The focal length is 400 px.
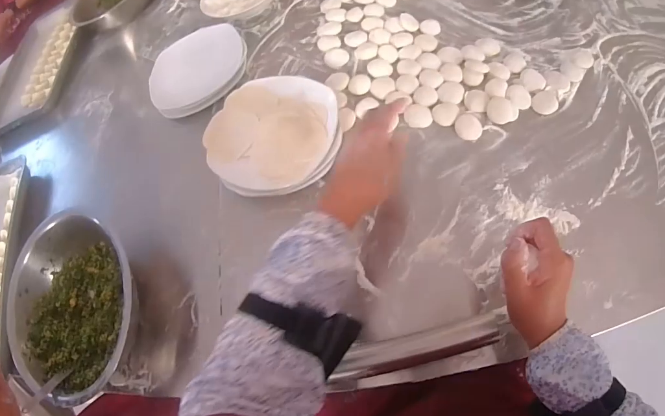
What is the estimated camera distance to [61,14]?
2.894 ft

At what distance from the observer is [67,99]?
72.8 centimetres

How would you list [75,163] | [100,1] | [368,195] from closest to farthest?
[368,195], [75,163], [100,1]

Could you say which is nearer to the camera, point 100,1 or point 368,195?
point 368,195

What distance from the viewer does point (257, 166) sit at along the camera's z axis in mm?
492

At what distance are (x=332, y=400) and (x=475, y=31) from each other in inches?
23.27

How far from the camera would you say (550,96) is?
0.490m

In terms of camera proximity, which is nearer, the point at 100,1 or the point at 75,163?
the point at 75,163

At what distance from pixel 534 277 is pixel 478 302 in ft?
0.416

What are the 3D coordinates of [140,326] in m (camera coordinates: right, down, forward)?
(-0.272, 0.169, 0.499)

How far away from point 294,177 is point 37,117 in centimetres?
71.2

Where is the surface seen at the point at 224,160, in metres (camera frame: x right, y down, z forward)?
(-0.143, -0.062, 0.510)

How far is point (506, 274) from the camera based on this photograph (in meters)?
0.315

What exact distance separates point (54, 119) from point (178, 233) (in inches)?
19.49

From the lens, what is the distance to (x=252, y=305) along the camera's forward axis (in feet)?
1.009

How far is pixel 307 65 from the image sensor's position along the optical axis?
1.961 ft

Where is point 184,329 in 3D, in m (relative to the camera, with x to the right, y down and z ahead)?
(-0.195, 0.161, 0.481)

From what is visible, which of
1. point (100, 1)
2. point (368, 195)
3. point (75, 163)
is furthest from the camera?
point (100, 1)

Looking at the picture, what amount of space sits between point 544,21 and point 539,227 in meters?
0.433

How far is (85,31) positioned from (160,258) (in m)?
0.684

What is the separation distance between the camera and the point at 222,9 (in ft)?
2.124

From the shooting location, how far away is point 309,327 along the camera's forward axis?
1.022 feet
